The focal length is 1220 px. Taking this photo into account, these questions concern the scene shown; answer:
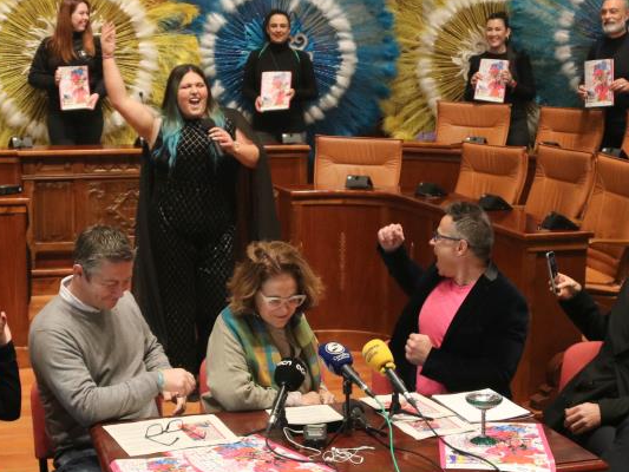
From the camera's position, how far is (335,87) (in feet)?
28.8

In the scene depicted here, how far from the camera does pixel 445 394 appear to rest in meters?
3.82

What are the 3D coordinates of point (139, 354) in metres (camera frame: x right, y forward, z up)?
(-0.54, 3.74, -0.37)

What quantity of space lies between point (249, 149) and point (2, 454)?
1531 mm

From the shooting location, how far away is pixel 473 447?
3.29 meters

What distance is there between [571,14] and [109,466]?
6181mm

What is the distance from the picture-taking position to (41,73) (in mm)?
7707

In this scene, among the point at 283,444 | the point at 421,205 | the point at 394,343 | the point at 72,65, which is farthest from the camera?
the point at 72,65

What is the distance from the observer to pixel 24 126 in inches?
319

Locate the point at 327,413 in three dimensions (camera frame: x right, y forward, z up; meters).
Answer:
(0.04, 3.44, -0.50)

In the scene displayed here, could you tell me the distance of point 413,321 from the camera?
13.7 feet

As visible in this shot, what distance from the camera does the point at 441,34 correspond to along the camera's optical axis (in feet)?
30.0

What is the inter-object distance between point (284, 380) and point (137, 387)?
0.52 metres

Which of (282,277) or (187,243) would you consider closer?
(282,277)

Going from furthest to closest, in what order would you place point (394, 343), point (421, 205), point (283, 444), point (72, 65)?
point (72, 65) → point (421, 205) → point (394, 343) → point (283, 444)

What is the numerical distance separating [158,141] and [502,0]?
16.2ft

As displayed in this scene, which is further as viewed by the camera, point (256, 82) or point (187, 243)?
point (256, 82)

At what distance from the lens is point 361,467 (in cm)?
313

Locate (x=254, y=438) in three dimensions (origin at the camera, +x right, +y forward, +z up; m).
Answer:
(-0.16, 3.30, -0.55)

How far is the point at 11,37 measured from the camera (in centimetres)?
800

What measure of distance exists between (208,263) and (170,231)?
0.20 meters

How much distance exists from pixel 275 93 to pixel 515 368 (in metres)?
4.38
